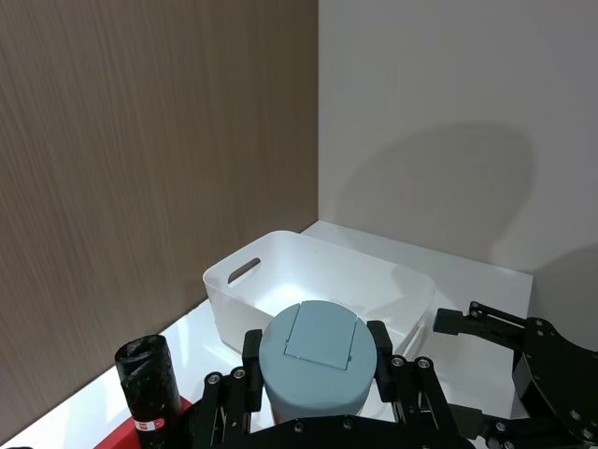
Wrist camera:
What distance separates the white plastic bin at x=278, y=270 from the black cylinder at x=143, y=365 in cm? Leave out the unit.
36.2

